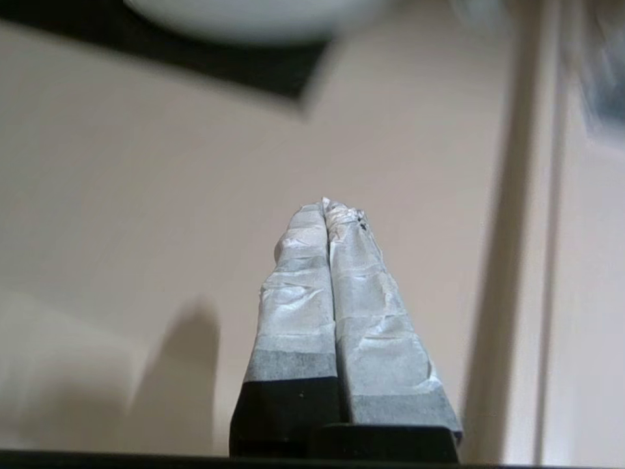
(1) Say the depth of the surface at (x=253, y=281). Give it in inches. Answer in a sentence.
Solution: The z-distance from the camera to the surface at (x=253, y=281) is 10.2 in.
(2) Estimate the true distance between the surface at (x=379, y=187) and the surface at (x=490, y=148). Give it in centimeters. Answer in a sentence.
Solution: The distance of the surface at (x=379, y=187) from the surface at (x=490, y=148) is about 9.2 cm.
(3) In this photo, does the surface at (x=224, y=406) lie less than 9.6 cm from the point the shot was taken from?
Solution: Nope
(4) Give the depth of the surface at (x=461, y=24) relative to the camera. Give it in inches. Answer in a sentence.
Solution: Seen from the camera, the surface at (x=461, y=24) lies at a depth of 15.1 in.
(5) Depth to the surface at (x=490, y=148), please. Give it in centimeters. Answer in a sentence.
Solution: The depth of the surface at (x=490, y=148) is 31.6 cm.
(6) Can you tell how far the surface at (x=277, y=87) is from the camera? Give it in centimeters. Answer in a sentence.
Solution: The surface at (x=277, y=87) lies at roughly 33.6 cm from the camera.
